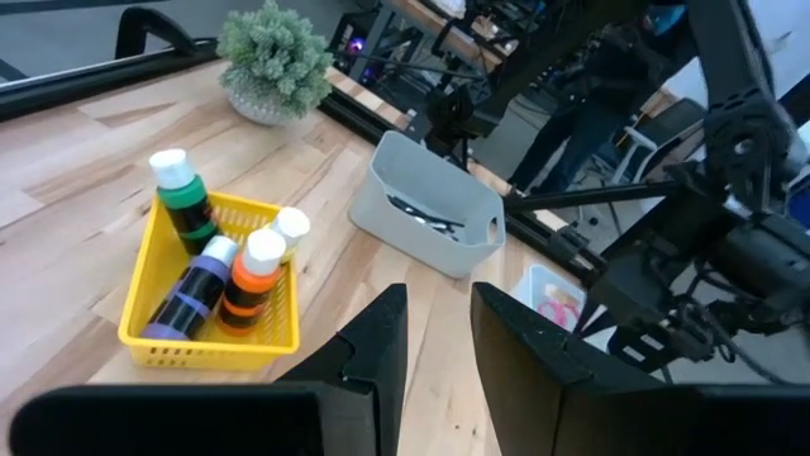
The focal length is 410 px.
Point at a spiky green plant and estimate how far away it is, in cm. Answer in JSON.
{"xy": [280, 57], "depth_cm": 48.8}
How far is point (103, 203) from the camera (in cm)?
36.5
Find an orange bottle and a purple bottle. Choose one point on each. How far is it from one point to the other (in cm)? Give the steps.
Orange bottle: pixel (257, 265), depth ~ 28.9 cm
Purple bottle: pixel (184, 310), depth ~ 29.3 cm
Offset in the image plane ~ 6.4 cm
Depth offset = 29.3 - 28.9 = 0.4 cm
Total distance = sqrt(offset in the image plane**2 + depth offset**2) = sqrt(6.4**2 + 0.4**2) = 6.4 cm
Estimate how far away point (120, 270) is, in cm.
33.2
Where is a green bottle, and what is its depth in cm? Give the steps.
Pixel: (181, 188)
Edges: (162, 153), (208, 243)
Size in the image = sqrt((208 - 162)**2 + (243 - 153)**2) = 101 px
Actual size ~ 8.0 cm
Distance = focal length * actual size / size in the image = 410 * 8.0 / 101 = 32.5 cm
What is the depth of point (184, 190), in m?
0.319
